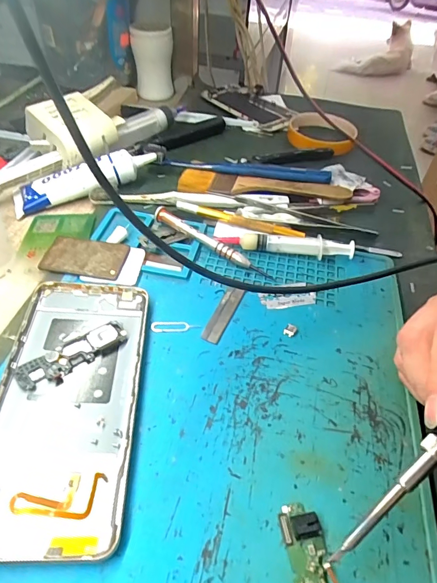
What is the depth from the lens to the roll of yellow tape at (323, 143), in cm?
47.2
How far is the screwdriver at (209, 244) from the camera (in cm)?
31.6
